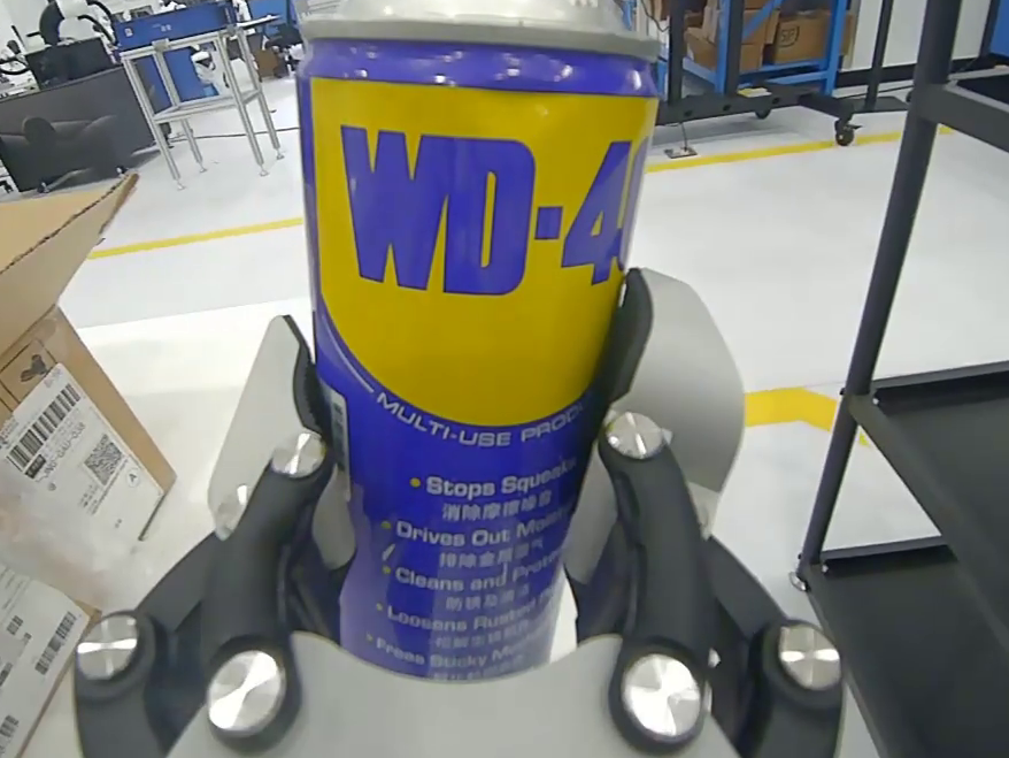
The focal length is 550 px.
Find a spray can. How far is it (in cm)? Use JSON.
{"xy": [478, 97], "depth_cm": 7.1}
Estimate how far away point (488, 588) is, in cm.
10.4
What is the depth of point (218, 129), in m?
4.164
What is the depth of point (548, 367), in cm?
9.0
